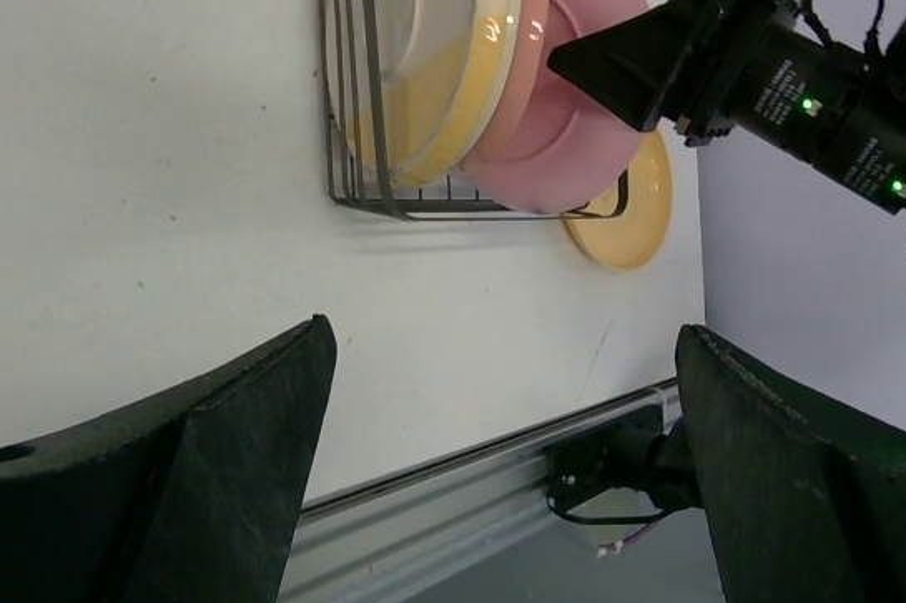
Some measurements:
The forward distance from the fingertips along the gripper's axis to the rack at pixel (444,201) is 31 cm.
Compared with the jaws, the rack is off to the left.
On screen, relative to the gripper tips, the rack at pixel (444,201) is higher.
